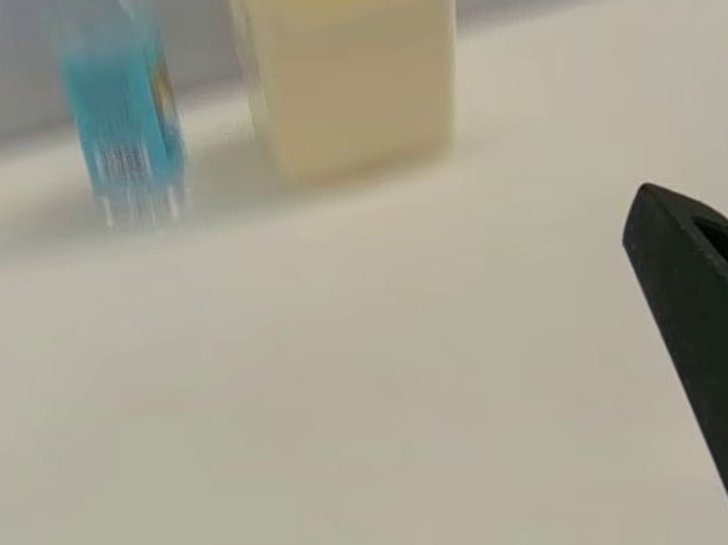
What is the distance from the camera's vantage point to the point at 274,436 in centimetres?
39.7

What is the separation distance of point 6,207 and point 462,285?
29.8 centimetres

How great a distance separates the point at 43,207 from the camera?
1.841ft

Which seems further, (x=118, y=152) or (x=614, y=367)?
(x=118, y=152)

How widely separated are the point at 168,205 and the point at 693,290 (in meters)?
0.465

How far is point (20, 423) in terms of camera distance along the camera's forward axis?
0.412 m

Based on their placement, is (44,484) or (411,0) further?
(411,0)

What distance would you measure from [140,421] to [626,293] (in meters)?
0.233

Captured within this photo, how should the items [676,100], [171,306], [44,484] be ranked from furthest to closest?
[676,100]
[171,306]
[44,484]

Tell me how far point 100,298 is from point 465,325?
192 mm

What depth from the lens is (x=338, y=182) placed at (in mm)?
549

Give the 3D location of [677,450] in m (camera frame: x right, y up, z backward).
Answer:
(0.119, -0.069, -0.377)

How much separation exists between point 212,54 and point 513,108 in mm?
213

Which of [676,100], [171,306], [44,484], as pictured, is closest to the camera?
[44,484]

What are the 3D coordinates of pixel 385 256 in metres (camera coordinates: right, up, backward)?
(0.009, 0.008, -0.489)

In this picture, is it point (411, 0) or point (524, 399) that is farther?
point (411, 0)

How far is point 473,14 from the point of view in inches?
27.75

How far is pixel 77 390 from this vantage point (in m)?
0.427

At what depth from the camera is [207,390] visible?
16.55 inches

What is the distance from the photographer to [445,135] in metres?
0.555

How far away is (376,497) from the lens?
1.207 ft

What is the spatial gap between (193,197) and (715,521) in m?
0.334

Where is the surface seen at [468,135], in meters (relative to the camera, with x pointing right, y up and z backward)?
(0.061, 0.084, -0.576)
